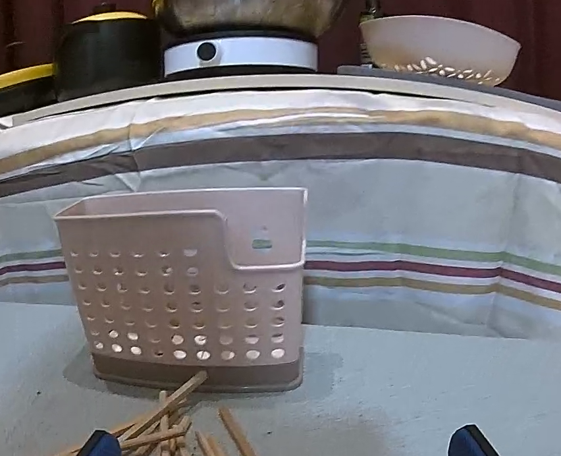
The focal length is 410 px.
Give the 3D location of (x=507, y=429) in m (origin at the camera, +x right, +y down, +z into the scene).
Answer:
(0.172, 0.141, 0.239)

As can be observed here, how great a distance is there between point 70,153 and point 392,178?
1.324 feet

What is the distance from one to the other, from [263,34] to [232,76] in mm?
92

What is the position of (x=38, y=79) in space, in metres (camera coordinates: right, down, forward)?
(-0.482, -0.335, 0.685)

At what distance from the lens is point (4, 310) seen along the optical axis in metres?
0.42

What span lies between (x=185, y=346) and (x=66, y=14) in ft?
3.61

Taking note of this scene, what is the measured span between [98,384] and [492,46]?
1.932ft

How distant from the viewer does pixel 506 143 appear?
391 mm

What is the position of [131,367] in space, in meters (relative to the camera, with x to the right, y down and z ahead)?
(-0.124, 0.110, 0.301)

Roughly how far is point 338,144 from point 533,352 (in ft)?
0.96

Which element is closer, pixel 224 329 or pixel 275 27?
pixel 224 329

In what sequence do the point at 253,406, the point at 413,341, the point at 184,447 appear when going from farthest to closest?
the point at 413,341 → the point at 253,406 → the point at 184,447

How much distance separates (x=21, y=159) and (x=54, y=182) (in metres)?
0.08

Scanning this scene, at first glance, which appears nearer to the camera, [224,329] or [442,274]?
[224,329]

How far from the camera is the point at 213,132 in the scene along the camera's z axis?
0.45m

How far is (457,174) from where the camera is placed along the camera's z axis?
0.41m

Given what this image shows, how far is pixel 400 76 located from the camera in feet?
1.59

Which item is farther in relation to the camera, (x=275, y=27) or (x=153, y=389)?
(x=275, y=27)

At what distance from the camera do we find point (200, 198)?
0.32 m

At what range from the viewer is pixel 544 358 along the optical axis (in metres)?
0.32

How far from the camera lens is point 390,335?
36.9 centimetres

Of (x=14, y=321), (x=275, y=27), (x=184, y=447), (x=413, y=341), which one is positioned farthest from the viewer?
(x=275, y=27)

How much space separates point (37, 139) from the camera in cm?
50.1
